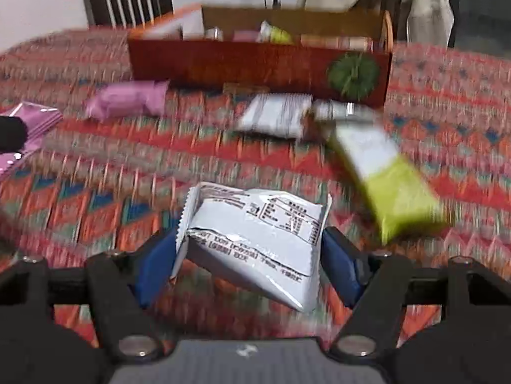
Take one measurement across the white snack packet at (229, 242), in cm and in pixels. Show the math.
Real size ~ 5.2 cm
Opposite edges: (176, 235), (319, 256)
Size in pixels = sqrt((319 - 176)**2 + (256 - 235)**2) = 145 px
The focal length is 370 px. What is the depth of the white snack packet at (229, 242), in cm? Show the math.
Distance from the camera = focal length * real size / size in pixels = 370 * 5.2 / 145 = 13.3 cm
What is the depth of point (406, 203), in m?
0.23
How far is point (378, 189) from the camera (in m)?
0.25
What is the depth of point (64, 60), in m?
0.63
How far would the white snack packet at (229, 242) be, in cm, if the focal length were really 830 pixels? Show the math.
Distance from the camera = focal length * real size / size in pixels = 830 * 5.2 / 145 = 29.8 cm
